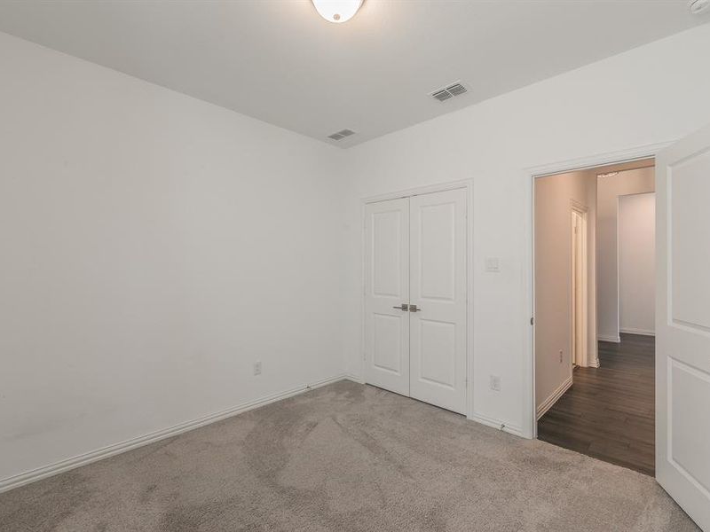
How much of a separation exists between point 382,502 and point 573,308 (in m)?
3.99

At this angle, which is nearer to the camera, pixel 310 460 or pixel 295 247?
pixel 310 460

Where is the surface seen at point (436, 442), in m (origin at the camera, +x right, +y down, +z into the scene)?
(0.65, 1.42, 2.73)

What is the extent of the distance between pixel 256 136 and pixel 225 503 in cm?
317

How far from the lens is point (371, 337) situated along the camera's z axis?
162 inches

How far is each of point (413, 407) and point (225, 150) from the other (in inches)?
124

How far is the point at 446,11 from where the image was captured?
2036mm

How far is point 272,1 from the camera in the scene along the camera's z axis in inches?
76.2

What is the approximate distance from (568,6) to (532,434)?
9.90ft

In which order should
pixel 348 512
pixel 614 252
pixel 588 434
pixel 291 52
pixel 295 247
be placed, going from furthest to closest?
pixel 614 252
pixel 295 247
pixel 588 434
pixel 291 52
pixel 348 512

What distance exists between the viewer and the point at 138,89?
279 centimetres

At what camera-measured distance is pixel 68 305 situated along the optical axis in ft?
8.05

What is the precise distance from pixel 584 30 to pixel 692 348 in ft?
6.66

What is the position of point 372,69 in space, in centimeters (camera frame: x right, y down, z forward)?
(13, -152, 263)

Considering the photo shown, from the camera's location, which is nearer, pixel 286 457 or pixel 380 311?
pixel 286 457

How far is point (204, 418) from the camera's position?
3106mm

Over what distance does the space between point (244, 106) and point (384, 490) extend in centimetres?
339

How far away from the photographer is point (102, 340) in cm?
259

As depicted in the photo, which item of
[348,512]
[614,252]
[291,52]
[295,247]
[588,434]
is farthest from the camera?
[614,252]

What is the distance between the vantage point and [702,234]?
72.1 inches

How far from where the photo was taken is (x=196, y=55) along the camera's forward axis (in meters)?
2.47

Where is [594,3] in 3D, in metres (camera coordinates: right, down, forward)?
(1.38, -1.51, 1.96)

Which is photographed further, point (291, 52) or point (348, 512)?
point (291, 52)
